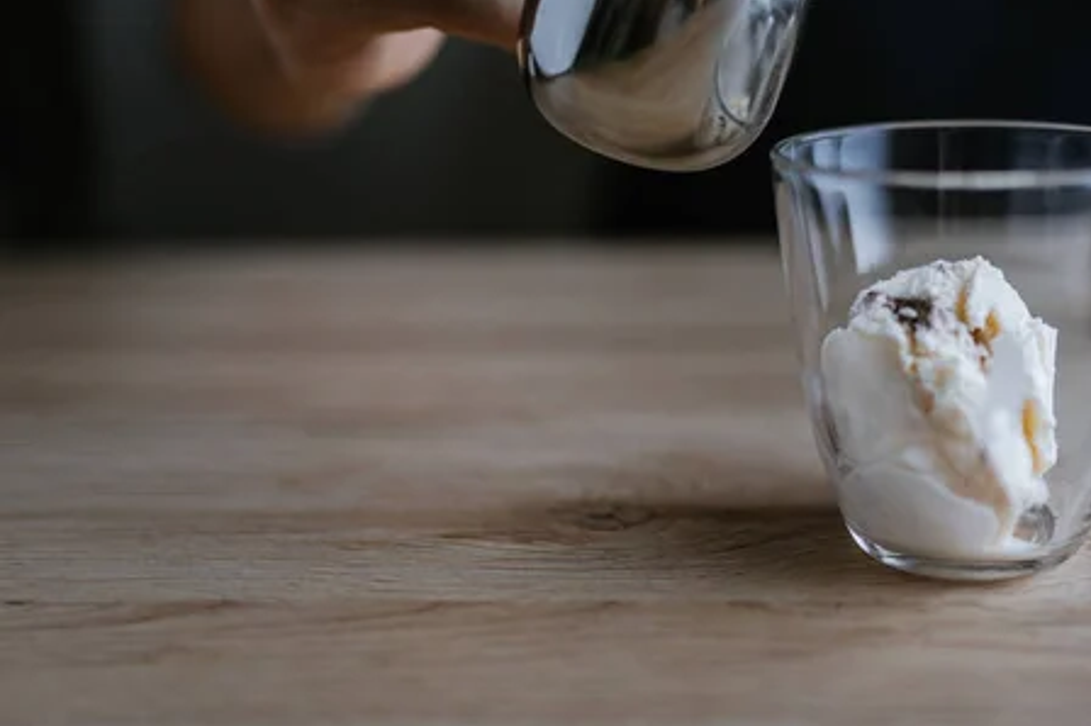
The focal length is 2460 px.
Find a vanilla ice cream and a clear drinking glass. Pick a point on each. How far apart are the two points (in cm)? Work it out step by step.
Vanilla ice cream: at (941, 410), depth ~ 47.9 cm
Clear drinking glass: at (1041, 249), depth ~ 51.6 cm
Gap in the image plane ~ 4.0 cm
Depth gap = 51.6 - 47.9 = 3.7 cm
Distance = sqrt(gap in the image plane**2 + depth gap**2) = sqrt(4.0**2 + 3.7**2) = 5.4 cm
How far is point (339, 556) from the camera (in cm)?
50.6
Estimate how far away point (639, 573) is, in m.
0.497
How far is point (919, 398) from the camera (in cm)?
48.1
